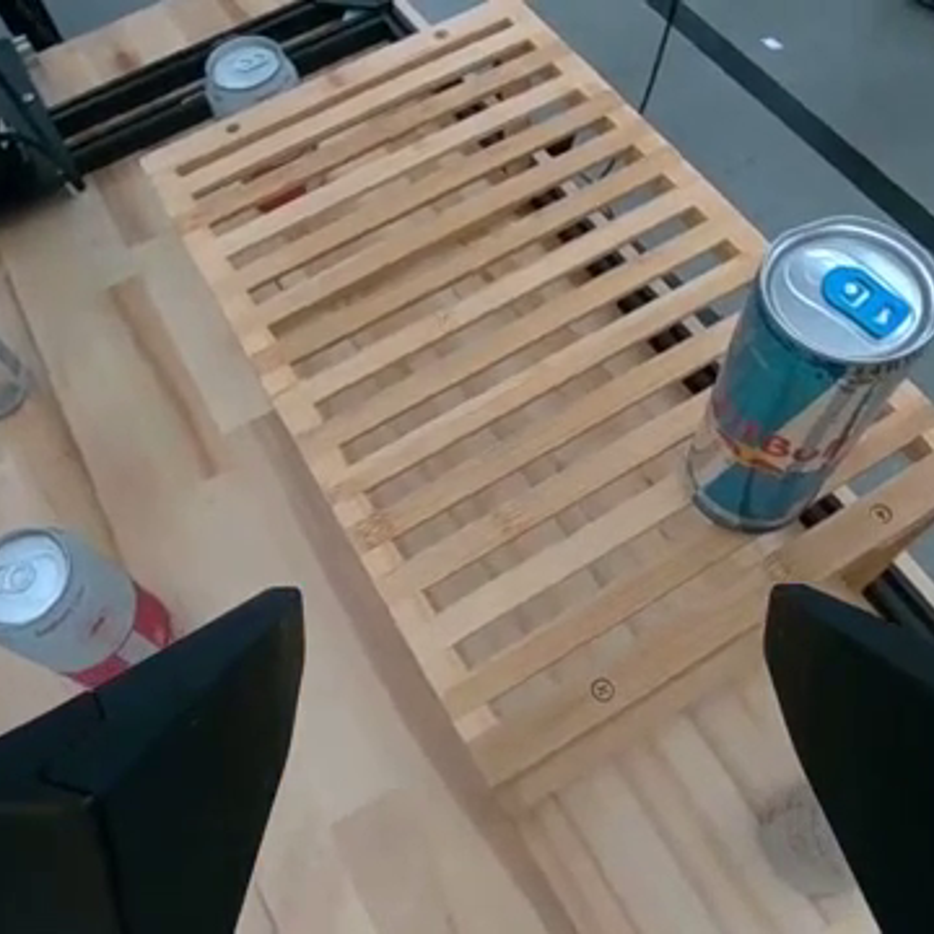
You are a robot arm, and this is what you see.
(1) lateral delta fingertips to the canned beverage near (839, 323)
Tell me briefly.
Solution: Probably 9.7 cm to the right.
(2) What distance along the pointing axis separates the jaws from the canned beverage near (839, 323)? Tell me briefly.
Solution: About 14.4 cm along the axis.
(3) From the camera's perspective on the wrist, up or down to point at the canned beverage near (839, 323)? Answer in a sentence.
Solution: Move up in the image.
